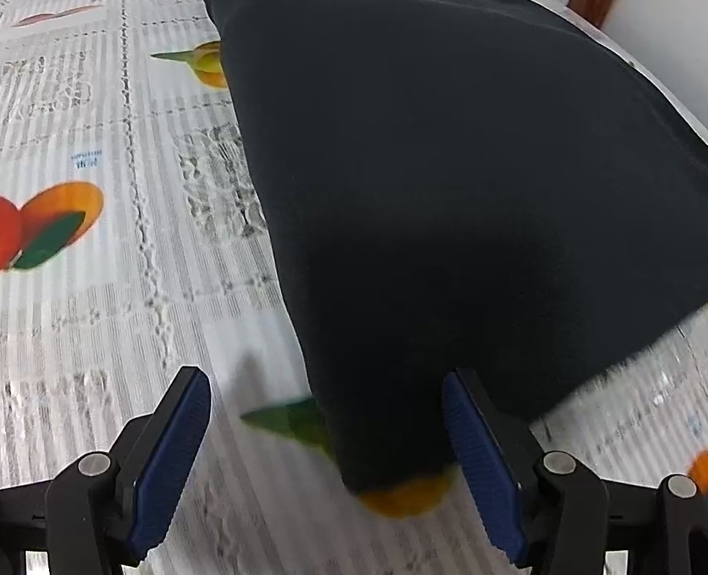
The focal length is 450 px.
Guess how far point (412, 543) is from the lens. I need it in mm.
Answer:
130
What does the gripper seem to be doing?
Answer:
It seems to be about to grasp or fold a dark cloth.
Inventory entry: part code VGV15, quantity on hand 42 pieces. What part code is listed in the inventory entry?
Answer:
VGV15
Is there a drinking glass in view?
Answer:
No, there isn't.
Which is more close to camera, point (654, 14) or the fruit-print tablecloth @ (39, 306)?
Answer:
fruit-print tablecloth @ (39, 306)
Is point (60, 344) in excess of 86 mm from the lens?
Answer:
Yes.
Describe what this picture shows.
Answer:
A dark piece of fabric lies on a white tablecloth printed with fruit, with two black gripper fingers with blue pads in the foreground.
